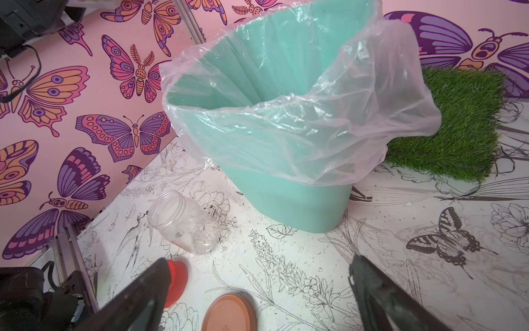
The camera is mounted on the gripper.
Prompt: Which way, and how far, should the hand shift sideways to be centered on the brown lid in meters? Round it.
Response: The side-to-side move that centers the gripper on the brown lid is 0.05 m to the left.

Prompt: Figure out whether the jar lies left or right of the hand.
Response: Relative to my fingers, the jar is on my left.

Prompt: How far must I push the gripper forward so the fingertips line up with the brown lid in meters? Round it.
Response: Moving straight along its axis, the tool tip reaches the level of the brown lid after 0.09 m.

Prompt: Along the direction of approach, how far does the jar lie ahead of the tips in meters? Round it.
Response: The forward offset of the jar from the gripper's fingertips along the gripper's pointing direction is 0.16 m.

